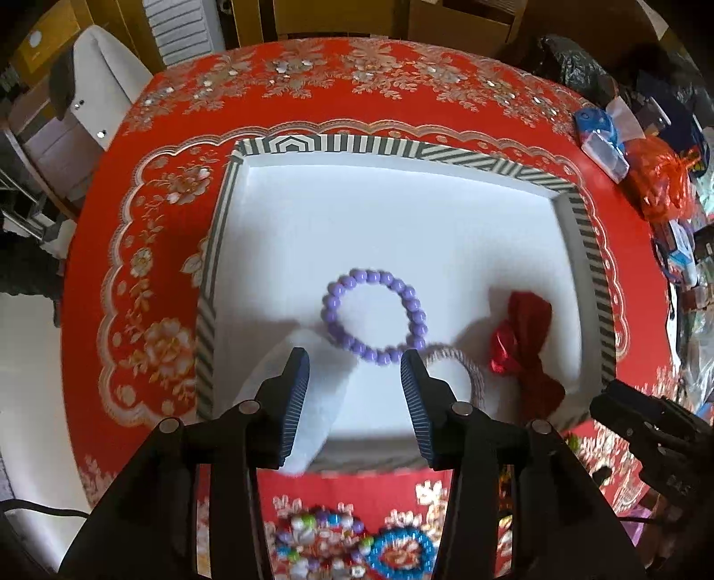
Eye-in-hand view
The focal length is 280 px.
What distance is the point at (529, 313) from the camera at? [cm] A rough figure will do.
17
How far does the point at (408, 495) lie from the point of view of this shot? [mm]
155
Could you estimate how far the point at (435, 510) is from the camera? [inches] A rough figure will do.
6
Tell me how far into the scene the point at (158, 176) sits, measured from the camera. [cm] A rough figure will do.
20
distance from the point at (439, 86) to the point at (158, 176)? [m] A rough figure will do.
0.35
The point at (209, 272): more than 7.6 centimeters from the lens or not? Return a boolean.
True
